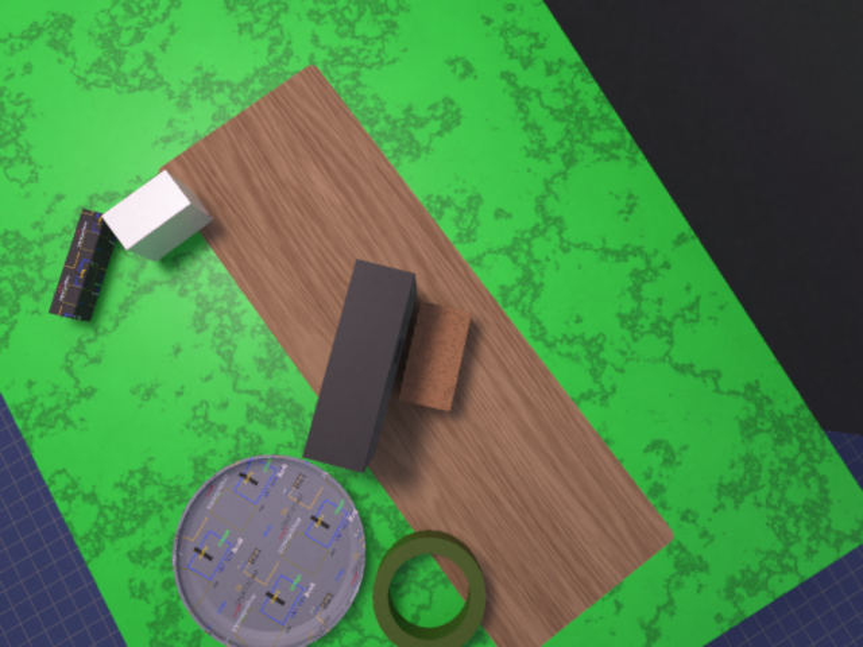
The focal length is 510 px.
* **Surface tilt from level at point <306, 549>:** 0 degrees
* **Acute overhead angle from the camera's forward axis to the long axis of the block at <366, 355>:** 12 degrees
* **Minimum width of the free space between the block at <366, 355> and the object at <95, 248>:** 261 mm
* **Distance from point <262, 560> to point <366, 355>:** 238 mm
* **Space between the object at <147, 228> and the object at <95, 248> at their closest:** 13 mm
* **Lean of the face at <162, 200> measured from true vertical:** 90 degrees
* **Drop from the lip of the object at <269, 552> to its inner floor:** 10 mm
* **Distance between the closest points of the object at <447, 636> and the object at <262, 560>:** 12 mm
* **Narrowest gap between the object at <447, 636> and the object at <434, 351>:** 117 mm
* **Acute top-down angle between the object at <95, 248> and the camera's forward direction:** 11 degrees
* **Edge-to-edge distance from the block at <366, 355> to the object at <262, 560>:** 20 mm
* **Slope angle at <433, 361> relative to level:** 0 degrees
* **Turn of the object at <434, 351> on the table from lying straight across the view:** 77 degrees
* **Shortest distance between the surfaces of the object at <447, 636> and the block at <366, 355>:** 82 mm
